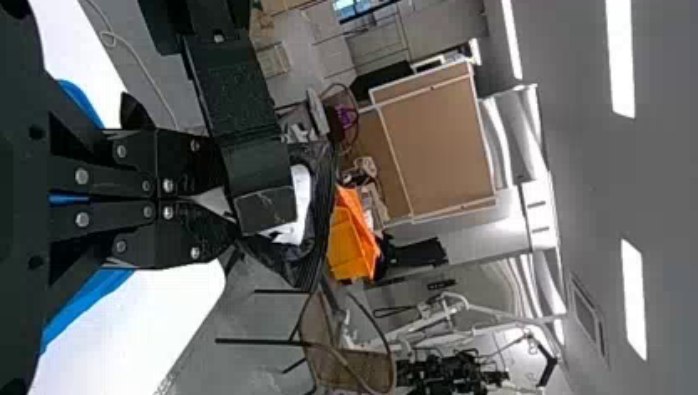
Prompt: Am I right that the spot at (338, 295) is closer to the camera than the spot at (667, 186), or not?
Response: yes

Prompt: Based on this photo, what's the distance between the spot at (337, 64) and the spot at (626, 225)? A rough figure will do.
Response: 3.7 metres

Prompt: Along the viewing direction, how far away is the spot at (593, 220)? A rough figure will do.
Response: 3.8 metres

